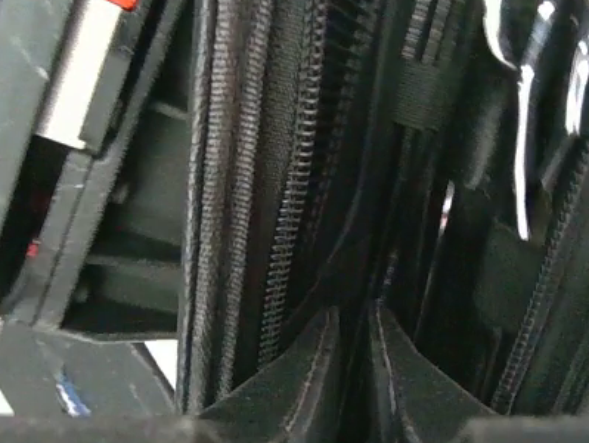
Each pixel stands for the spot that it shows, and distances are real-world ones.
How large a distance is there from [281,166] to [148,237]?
0.050 m

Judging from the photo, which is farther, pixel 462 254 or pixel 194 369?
pixel 462 254

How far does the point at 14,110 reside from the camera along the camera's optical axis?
0.342 ft

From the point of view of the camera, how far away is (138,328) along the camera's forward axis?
154 millimetres

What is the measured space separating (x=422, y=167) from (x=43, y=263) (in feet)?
0.303

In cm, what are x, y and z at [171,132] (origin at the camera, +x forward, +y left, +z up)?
(13.0, 2.6, 1.9)

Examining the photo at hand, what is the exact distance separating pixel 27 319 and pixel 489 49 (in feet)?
0.395

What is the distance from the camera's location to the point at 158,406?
10.97 inches

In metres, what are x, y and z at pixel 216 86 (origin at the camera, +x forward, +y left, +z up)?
(0.102, 0.013, 0.023)

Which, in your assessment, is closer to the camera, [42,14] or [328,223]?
[42,14]

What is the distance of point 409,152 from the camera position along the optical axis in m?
0.151

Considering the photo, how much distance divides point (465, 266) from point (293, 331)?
0.183ft

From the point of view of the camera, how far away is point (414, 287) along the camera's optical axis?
0.533ft

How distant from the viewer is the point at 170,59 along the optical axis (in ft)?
0.390

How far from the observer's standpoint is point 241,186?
110 millimetres

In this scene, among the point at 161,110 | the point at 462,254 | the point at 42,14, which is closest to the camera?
the point at 42,14

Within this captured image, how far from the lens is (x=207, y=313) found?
11.4 cm

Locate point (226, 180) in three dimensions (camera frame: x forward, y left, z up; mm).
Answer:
(107, 12, 7)

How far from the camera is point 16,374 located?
1.118 ft

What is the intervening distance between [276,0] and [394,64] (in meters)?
0.045

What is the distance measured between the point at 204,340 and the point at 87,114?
4.7cm

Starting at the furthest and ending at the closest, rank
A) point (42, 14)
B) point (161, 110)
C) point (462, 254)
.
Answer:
1. point (462, 254)
2. point (161, 110)
3. point (42, 14)

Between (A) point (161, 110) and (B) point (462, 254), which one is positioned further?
(B) point (462, 254)
